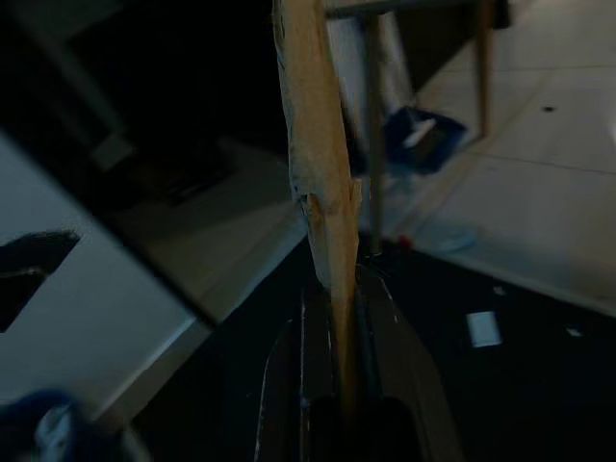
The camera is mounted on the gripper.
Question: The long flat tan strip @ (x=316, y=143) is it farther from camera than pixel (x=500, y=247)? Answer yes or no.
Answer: no

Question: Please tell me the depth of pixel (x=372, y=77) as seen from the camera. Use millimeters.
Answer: 801 mm

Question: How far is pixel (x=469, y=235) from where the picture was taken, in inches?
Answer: 41.4 in

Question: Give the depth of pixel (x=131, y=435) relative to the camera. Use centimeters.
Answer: 97.0 cm

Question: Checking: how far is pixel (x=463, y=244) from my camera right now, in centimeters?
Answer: 103.5 cm

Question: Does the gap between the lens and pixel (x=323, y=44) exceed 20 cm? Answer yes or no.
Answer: no

